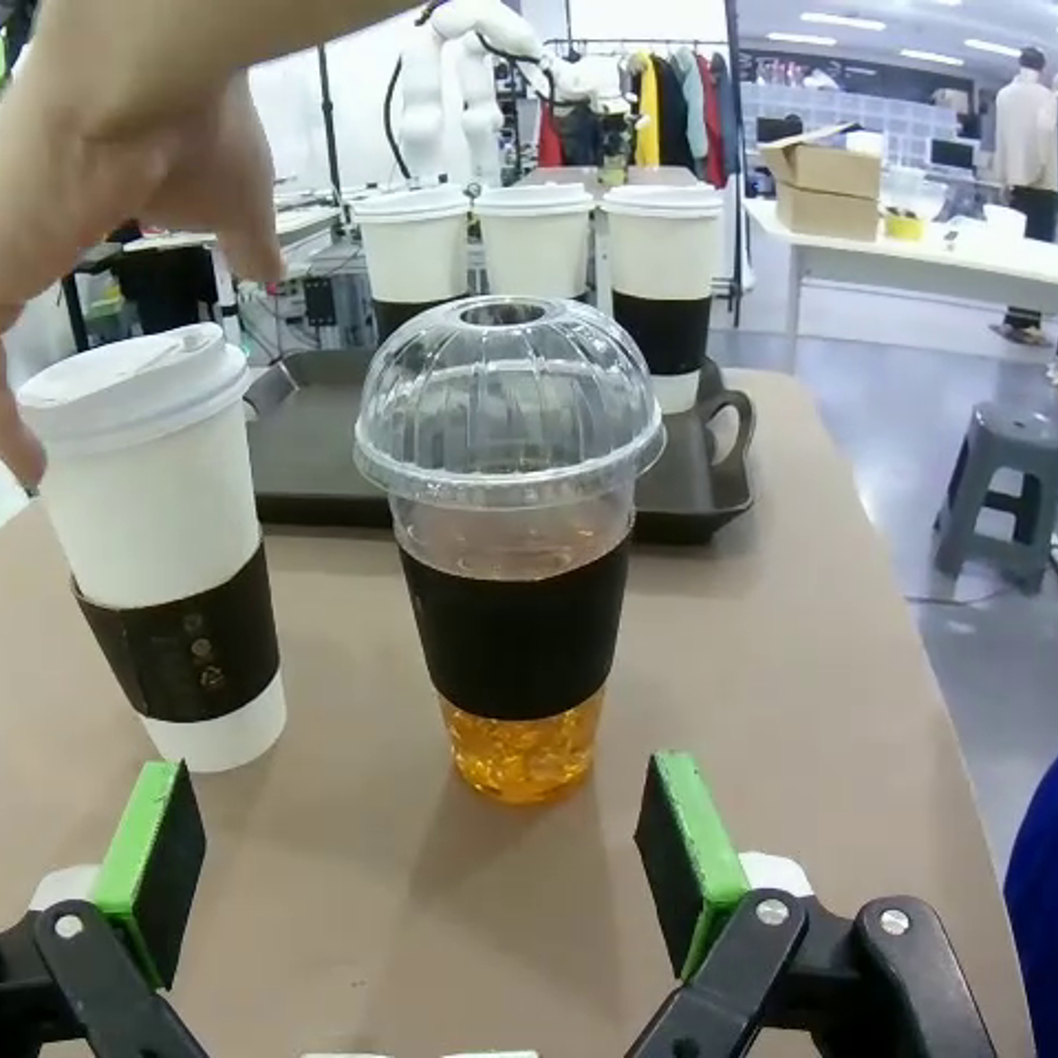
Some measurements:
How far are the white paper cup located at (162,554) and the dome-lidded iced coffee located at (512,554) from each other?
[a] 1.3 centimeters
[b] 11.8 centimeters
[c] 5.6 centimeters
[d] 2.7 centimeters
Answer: [b]
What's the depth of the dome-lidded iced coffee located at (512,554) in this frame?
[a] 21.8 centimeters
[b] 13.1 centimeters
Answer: [a]
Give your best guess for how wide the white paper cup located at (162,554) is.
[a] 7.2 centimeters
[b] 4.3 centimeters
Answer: [a]
